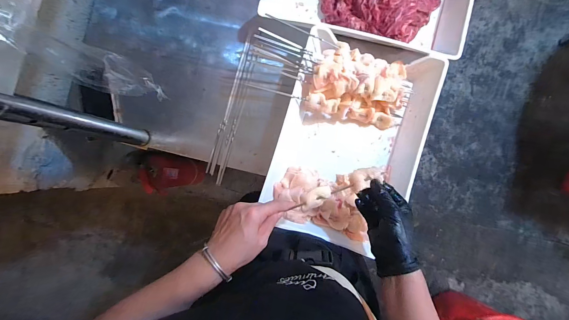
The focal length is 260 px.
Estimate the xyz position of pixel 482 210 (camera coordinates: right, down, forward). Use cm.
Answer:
(95.1, 24.3, 126.3)

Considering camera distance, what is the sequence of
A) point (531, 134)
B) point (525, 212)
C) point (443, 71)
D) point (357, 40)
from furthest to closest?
point (531, 134)
point (525, 212)
point (357, 40)
point (443, 71)

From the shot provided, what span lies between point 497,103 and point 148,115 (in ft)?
4.93

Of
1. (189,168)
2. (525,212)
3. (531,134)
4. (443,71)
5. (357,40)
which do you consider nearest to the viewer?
(443,71)

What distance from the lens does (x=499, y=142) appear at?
49.31 inches

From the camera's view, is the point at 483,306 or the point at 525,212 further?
the point at 525,212

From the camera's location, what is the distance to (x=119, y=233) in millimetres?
1293

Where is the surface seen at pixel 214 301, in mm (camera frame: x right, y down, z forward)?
(-94, 189, 352)

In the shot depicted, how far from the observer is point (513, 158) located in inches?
49.18

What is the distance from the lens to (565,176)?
1288 mm

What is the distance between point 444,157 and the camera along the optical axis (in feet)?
4.17

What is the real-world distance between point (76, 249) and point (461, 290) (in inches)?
72.39

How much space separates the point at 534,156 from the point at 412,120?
1382 mm

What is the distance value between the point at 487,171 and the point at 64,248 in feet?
6.67

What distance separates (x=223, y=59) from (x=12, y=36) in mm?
352

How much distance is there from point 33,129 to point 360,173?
699mm

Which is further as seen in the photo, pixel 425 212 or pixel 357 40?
pixel 425 212

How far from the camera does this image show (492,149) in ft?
4.12

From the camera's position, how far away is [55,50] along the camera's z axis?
60.0 cm

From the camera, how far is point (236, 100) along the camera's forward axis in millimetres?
563

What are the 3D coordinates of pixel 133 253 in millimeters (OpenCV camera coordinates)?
(-767, 472, 1333)

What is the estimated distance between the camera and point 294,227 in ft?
1.61

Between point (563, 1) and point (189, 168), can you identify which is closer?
point (189, 168)
